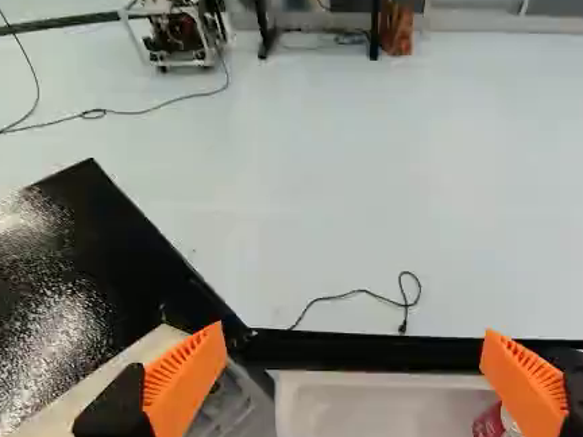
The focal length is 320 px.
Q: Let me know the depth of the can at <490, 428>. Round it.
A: 31 centimetres
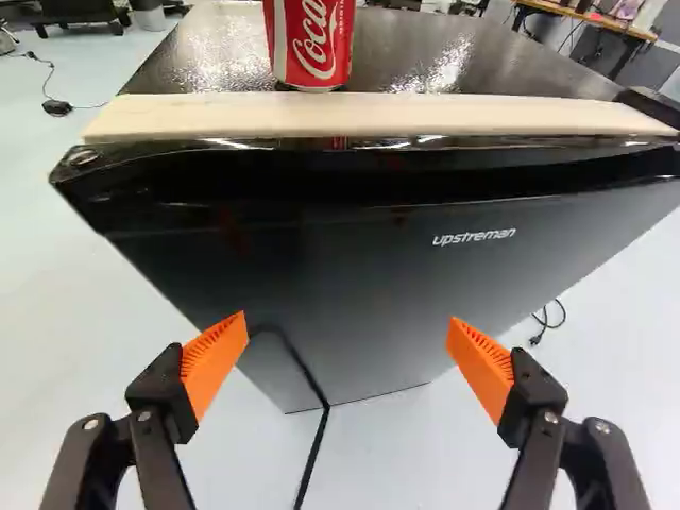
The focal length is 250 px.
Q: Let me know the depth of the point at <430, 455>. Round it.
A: 73 centimetres
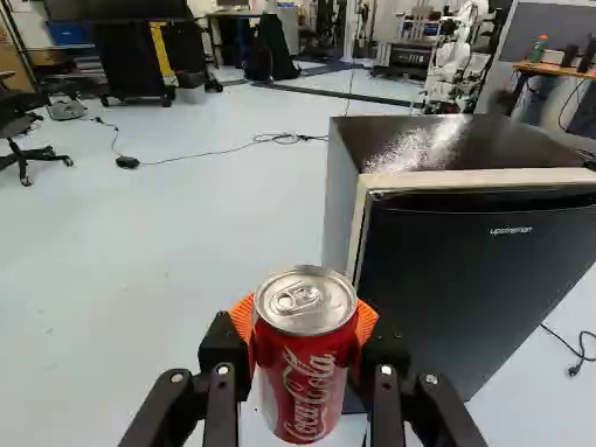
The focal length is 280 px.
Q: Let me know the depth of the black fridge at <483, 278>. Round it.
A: 51 centimetres
